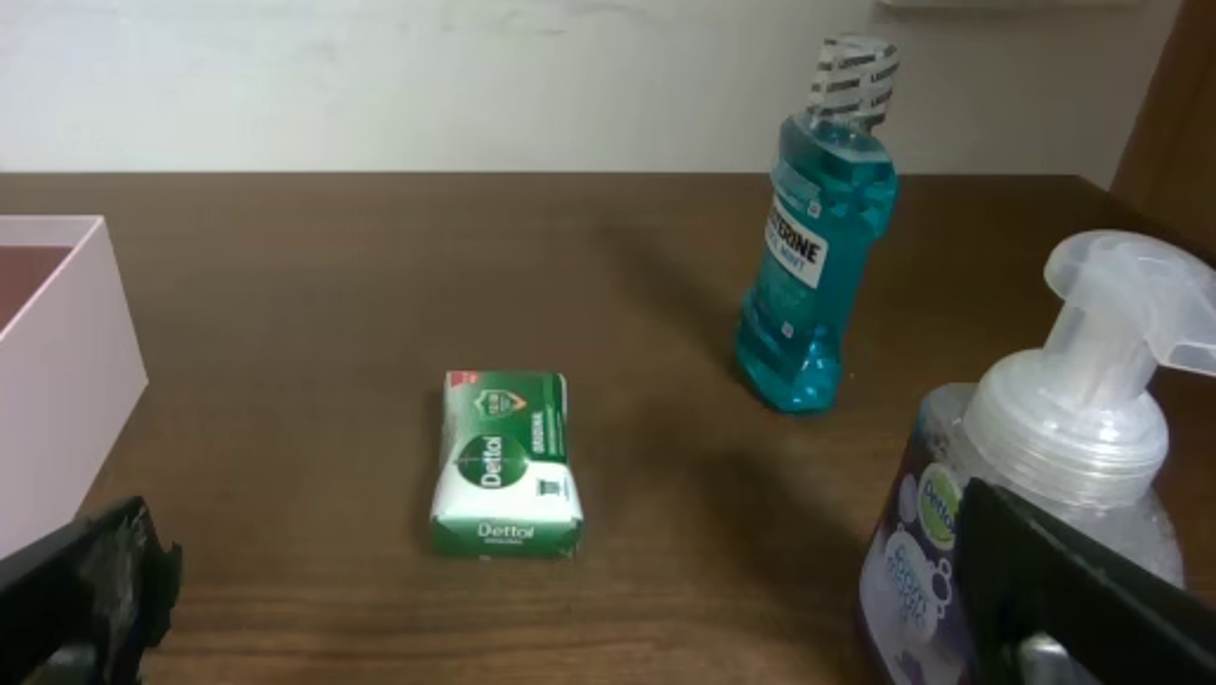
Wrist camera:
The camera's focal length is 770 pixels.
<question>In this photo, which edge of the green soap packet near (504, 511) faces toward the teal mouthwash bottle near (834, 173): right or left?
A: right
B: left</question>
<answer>A</answer>
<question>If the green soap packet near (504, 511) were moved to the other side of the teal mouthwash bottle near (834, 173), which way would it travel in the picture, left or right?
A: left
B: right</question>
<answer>B</answer>
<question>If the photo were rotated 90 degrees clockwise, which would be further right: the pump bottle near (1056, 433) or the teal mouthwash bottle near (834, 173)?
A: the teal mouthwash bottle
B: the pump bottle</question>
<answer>A</answer>
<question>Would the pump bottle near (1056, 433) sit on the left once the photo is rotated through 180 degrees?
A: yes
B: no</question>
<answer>A</answer>
